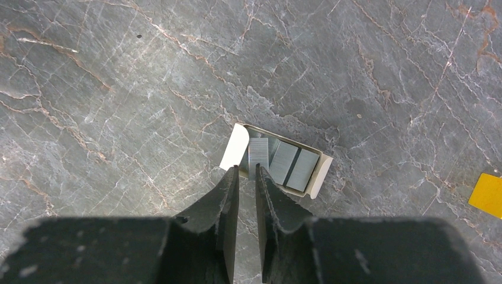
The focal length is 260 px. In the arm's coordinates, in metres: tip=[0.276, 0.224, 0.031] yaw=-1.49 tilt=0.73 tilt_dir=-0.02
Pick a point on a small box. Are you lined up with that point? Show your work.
Small box: at (239, 137)
Spot straight below the gripper: (246, 168)
Offset right in the picture ≈ -0.004 m
Offset up in the picture ≈ 0.019 m
Picture right, in the arm's axes = (cos(yaw), sin(yaw)) = (cos(-1.49), sin(-1.49)) = (0.081, -0.997)
Picture up, in the arm's axes = (-sin(yaw), cos(yaw)) = (0.997, 0.081)
Move = offset right × picture right + offset up × picture up = -0.004 × (0.081, -0.997) + 0.019 × (0.997, 0.081) = (0.019, 0.006) m
New position = tip + move = (0.276, 0.224) + (0.019, 0.006) = (0.295, 0.230) m
Distance to move = √(0.019² + 0.006²) = 0.01992 m
Lined up (within 0.02 m)? 0.01992 < 0.02, so yes
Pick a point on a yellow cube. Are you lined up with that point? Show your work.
Yellow cube: at (485, 199)
Spot straight below the gripper: (246, 168)
Offset right in the picture ≈ 0.168 m
Offset up in the picture ≈ -0.028 m
Picture right, in the arm's axes = (cos(yaw), sin(yaw)) = (cos(-1.49), sin(-1.49)) = (0.081, -0.997)
Picture up, in the arm's axes = (-sin(yaw), cos(yaw)) = (0.997, 0.081)
Move = offset right × picture right + offset up × picture up = 0.168 × (0.081, -0.997) + (-0.028) × (0.997, 0.081) = (-0.014, -0.170) m
New position = tip + move = (0.276, 0.224) + (-0.014, -0.170) = (0.262, 0.054) m
Distance to move = √((-0.014)² + (-0.170)²) = 0.171 m
Lined up (within 0.02 m)? 0.171 ≥ 0.02, so no
